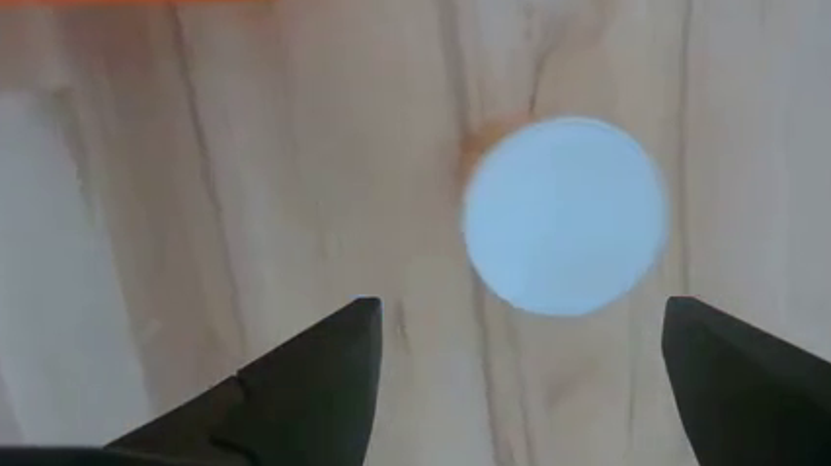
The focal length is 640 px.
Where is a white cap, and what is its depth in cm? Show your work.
Pixel: (564, 201)
Edge pixels: (477, 268), (653, 162)
Size in the image = √((653 − 477)² + (268 − 162)²) = 205 px
Physical size ≈ 4.4 cm
Distance from the camera = focal length × physical size / size in the image = 640 × 4.4 / 205 = 13.7 cm
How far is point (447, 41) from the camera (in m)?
0.193
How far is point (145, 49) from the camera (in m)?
0.187
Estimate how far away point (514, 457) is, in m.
0.223
